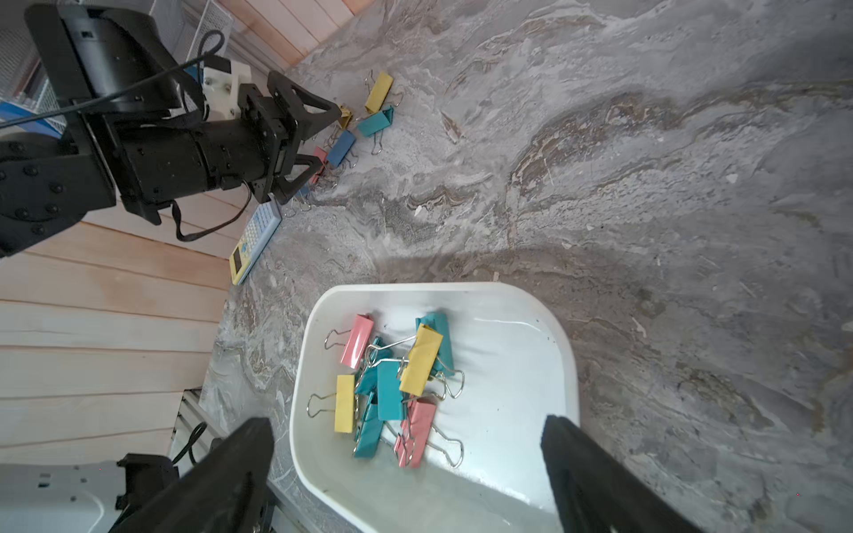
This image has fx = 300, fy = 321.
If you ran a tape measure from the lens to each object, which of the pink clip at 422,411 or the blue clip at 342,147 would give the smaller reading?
The pink clip
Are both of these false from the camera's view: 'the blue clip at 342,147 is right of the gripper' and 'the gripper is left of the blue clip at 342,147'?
Yes
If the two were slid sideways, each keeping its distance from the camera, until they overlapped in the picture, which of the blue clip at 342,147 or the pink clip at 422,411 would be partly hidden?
The blue clip
